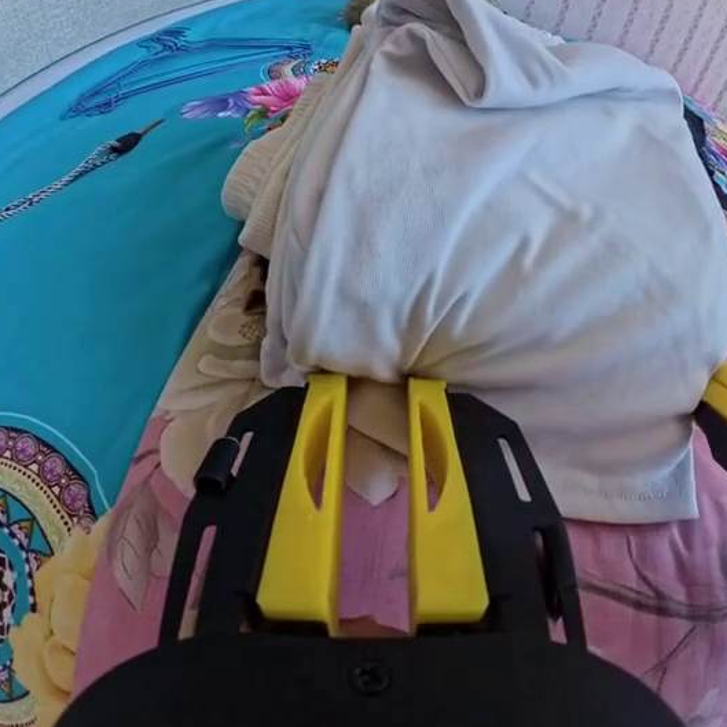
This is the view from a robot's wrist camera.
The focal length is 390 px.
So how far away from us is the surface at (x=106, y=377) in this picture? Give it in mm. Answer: 228 mm
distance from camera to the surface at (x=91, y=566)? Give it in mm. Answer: 162 mm
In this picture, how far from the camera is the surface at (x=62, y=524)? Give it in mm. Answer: 175 mm
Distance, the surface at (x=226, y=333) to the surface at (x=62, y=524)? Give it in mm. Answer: 156 mm
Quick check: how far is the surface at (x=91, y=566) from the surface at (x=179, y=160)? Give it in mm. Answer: 396 mm
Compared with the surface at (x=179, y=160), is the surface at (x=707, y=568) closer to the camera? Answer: Yep
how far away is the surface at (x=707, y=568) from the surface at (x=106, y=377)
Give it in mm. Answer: 415 mm
